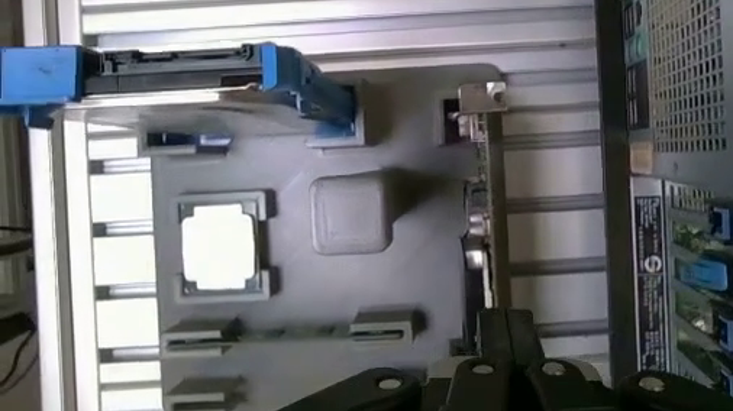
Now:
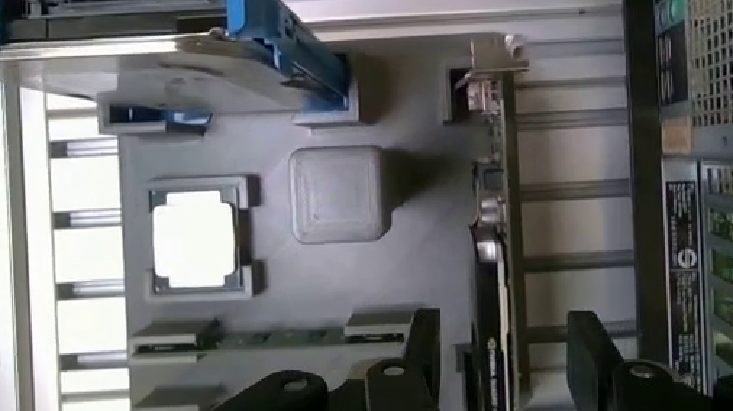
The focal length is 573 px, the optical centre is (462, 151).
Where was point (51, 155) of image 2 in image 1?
[90, 172]
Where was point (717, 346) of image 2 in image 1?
[679, 342]
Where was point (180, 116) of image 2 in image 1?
[204, 137]
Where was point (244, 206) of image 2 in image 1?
[262, 217]
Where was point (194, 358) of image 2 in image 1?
[219, 351]
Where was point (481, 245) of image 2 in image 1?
[469, 254]
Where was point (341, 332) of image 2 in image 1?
[347, 328]
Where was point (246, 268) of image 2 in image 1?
[265, 273]
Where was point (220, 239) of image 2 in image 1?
[242, 247]
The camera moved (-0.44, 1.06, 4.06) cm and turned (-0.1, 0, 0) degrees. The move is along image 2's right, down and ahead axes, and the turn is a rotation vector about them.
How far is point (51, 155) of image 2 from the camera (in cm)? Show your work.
In image 1: (90, 172)
Lens distortion: small
With the camera's turn undone = (90, 172) rotated by (0.1, 0, 0) degrees = (90, 171)
Parallax in x = 90 - 51 = 39 px
Pixels from centre = 90 - 462 = -372 px
Depth = (focal length * move right - pixels from centre * move ahead) / parallax = (573 * (-0.44) - (-372) * 4.06) / 39 = (-252.12 - (-1510.32)) / 39 = 1258.2 / 39 = 32.3 cm
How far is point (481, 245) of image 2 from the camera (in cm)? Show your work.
In image 1: (469, 254)
Lens distortion: small
With the camera's turn undone = (469, 254) rotated by (0.1, 0, 0) degrees = (469, 253)
Parallax in x = 469 - 481 = -12 px
Pixels from centre = 469 - 462 = 7 px
Depth = (focal length * move right - pixels from centre * move ahead) / parallax = (573 * (-0.44) - 7 * 4.06) / (-12) = (-252.12 - 28.42) / (-12) = -280.54 / (-12) = 23.4 cm
